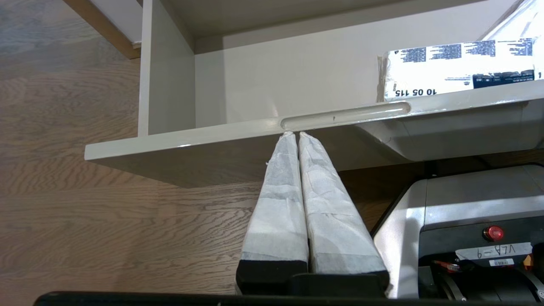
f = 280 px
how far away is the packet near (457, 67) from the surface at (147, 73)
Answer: About 47.1 centimetres apart.
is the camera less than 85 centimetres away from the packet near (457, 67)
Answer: yep
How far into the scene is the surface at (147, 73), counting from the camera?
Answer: Roughly 41.4 centimetres from the viewpoint.
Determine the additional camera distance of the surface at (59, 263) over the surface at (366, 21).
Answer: by 44.6 centimetres
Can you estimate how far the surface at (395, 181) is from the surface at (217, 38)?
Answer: It's about 60.5 centimetres.
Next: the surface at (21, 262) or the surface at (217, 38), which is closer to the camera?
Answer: The closer one is the surface at (217, 38).
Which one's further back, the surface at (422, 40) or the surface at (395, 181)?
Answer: the surface at (395, 181)
